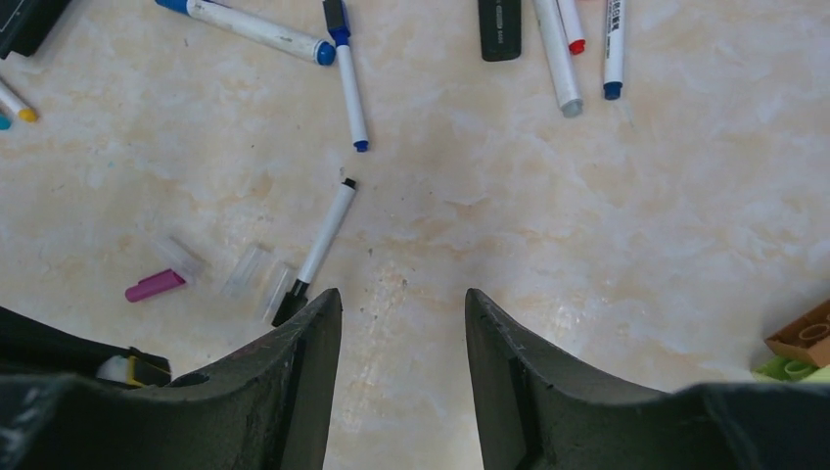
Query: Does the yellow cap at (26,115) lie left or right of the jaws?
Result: left
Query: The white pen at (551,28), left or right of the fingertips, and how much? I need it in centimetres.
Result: 8.6 cm right
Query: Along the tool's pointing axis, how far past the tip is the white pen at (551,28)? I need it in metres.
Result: 0.179 m
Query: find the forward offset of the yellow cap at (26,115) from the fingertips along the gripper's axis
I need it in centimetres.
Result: 19.9 cm
